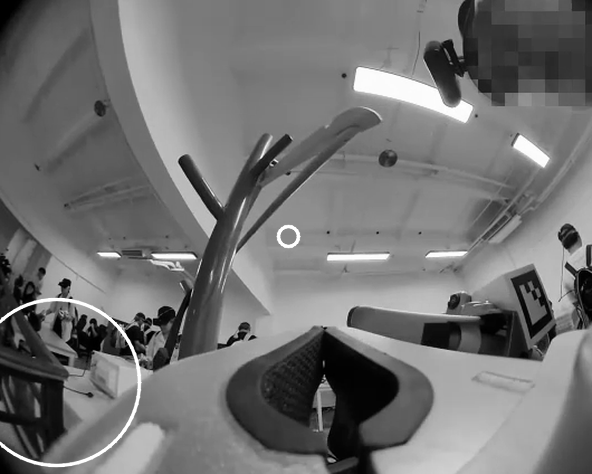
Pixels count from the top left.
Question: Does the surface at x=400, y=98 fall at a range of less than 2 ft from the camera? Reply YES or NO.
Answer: NO

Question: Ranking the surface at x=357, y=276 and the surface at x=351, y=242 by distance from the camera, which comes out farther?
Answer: surface at x=357, y=276

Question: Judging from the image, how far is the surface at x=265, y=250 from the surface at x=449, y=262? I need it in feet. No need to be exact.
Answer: 16

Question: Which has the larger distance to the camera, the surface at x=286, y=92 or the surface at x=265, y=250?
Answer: surface at x=265, y=250

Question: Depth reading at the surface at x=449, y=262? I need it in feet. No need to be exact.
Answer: 12

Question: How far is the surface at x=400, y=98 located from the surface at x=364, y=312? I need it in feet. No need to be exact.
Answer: 6

